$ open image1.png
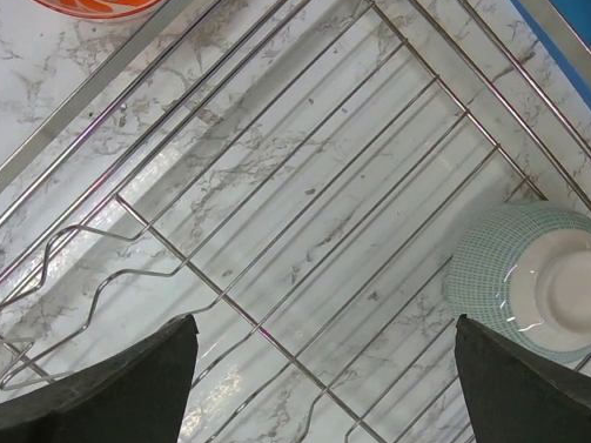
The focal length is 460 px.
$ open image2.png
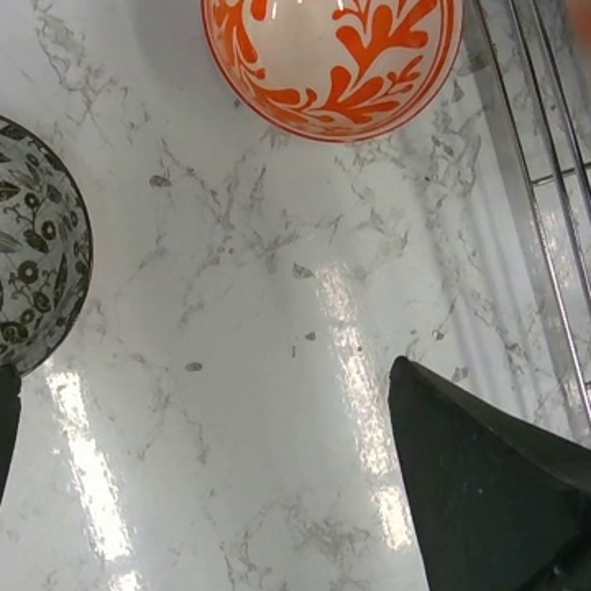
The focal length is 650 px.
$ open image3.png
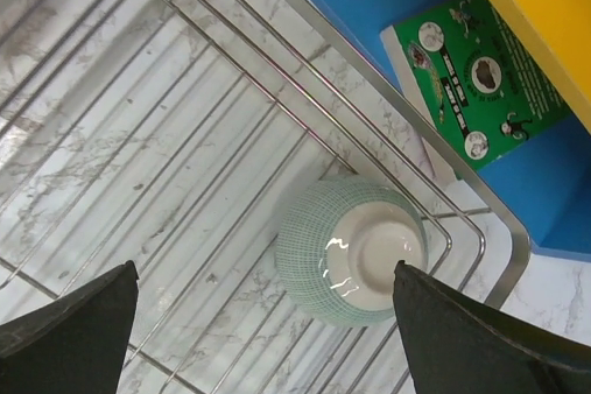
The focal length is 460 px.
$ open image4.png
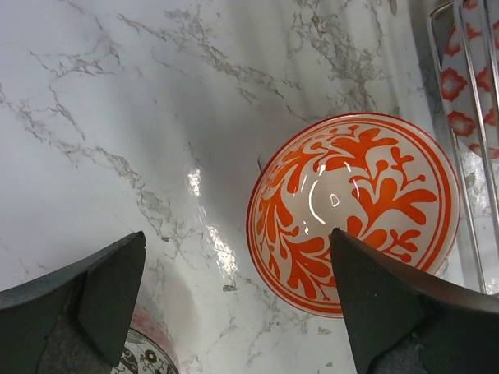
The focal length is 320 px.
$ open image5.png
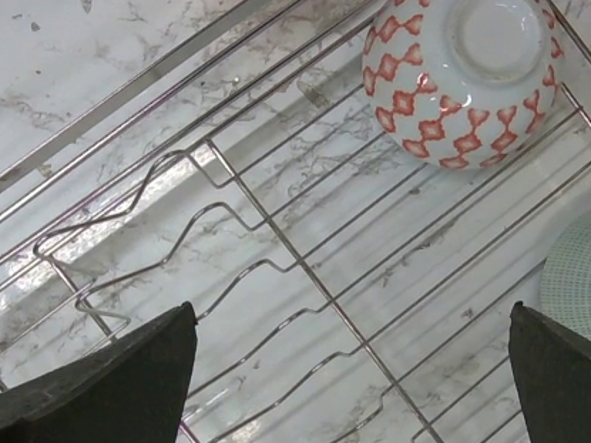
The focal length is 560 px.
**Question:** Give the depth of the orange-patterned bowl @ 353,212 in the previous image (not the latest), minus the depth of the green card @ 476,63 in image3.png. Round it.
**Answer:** -0.14 m

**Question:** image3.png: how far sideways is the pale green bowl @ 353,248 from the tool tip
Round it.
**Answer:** right: 0.05 m

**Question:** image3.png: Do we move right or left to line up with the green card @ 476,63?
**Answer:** right

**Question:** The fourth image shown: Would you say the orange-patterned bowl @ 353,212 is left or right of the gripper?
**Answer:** right

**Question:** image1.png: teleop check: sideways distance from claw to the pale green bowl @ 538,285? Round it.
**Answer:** right: 0.12 m

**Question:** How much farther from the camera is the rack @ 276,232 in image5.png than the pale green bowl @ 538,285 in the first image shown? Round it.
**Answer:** 0.07 m

